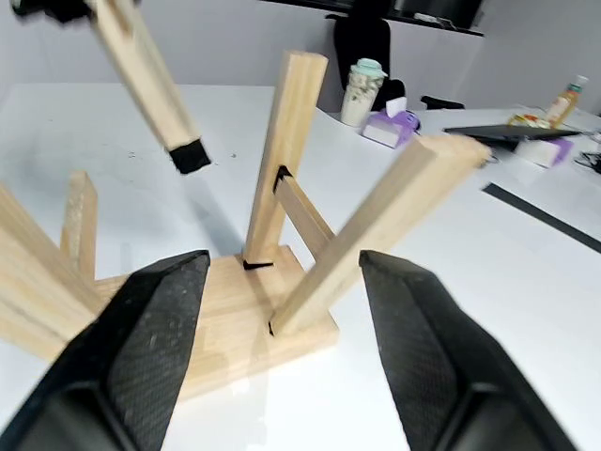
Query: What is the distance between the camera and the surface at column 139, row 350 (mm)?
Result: 60 mm
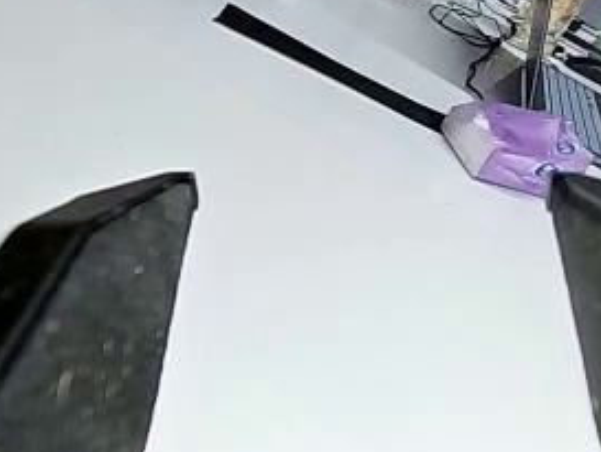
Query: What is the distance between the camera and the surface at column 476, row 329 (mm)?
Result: 424 mm
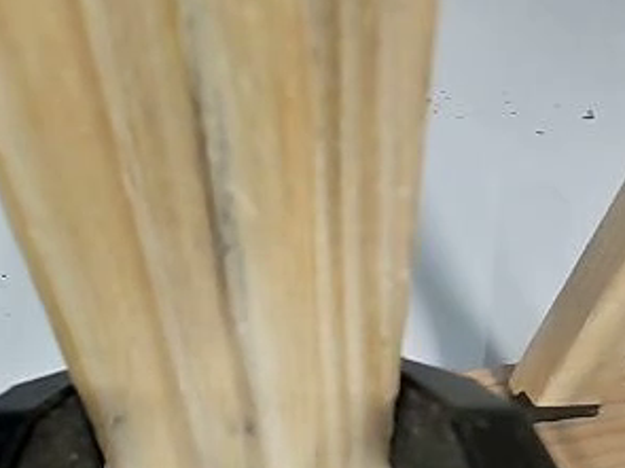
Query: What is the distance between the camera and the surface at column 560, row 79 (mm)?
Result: 507 mm
